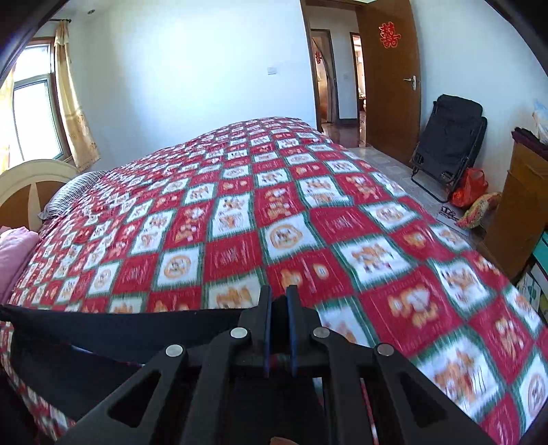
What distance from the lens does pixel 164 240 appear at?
392 millimetres

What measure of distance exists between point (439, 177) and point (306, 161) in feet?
4.917

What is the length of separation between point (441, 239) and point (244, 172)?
519mm

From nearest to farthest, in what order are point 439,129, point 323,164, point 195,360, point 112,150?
point 195,360 < point 323,164 < point 439,129 < point 112,150

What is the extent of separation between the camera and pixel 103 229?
504mm

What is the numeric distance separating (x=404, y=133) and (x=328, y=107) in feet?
6.881

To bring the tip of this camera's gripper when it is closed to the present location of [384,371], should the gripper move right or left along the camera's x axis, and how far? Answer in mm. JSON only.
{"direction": "right", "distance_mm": 35}

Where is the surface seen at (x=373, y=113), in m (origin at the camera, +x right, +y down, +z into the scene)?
(1.262, -1.588, 2.182)

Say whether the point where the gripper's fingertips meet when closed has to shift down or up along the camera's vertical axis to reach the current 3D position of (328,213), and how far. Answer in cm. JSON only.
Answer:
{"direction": "up", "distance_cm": 7.5}

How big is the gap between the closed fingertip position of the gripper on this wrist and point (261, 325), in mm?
46

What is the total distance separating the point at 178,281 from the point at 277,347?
0.803ft

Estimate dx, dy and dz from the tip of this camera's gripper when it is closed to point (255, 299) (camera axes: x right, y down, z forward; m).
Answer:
(-0.027, 0.042, 0.122)

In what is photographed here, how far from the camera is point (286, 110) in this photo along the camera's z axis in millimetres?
2023

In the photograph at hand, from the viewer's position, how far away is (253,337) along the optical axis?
7.7 cm

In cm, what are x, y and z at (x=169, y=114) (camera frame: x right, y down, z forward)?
(-115.7, -131.9, 179.4)

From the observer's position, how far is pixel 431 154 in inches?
53.09

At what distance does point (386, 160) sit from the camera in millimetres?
2149

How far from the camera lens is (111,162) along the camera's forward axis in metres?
1.857

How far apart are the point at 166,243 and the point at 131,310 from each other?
160 millimetres

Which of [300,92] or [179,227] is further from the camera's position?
[300,92]

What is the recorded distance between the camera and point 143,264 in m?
0.341

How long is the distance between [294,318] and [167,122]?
8.134 ft

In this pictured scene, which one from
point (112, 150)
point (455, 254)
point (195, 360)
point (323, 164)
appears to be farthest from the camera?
point (112, 150)

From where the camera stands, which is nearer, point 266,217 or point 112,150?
point 266,217

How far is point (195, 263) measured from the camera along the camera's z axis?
32.8cm

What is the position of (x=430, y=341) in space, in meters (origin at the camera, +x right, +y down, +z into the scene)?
(0.134, 0.092, 0.130)

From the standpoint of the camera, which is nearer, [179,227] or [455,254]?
[455,254]
